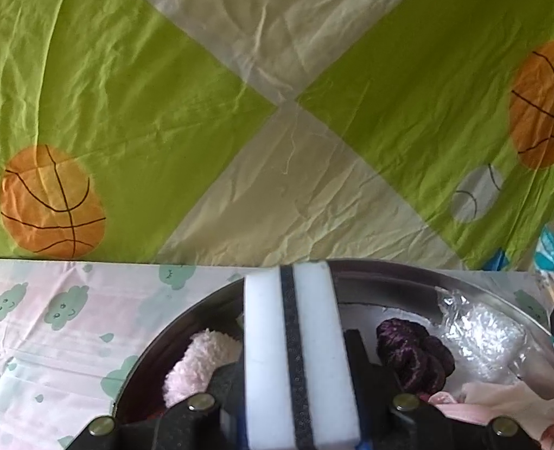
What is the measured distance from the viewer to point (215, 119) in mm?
266

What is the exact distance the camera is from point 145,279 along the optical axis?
0.325 metres

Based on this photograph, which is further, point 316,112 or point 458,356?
point 316,112

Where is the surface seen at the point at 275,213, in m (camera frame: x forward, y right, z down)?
(0.333, -0.001, -0.011)

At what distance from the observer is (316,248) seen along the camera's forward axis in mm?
353

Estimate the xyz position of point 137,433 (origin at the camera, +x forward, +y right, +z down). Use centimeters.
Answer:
(7.0, -3.9, 5.4)

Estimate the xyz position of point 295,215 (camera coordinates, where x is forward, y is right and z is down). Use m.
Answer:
(0.335, 0.019, -0.010)

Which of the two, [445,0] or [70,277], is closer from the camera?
[445,0]

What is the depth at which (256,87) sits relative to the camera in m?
0.254

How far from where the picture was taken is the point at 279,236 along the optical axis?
1.141 ft

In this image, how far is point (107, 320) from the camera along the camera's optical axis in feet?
0.886

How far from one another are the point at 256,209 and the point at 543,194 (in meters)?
0.339

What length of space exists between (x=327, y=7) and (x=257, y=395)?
264 millimetres

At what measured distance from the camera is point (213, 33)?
0.745 feet

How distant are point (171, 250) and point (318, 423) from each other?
0.307m

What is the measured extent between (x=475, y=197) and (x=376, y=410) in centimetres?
31.5

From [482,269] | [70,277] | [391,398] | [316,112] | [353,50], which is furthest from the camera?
[482,269]

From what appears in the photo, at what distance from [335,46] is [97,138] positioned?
21.6 cm

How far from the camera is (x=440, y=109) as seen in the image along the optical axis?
0.280 meters

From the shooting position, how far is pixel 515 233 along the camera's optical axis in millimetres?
332

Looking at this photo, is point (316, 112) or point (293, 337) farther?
point (316, 112)

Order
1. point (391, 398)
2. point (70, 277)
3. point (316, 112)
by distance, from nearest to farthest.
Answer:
point (391, 398) < point (316, 112) < point (70, 277)

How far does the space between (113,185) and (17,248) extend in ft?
0.597
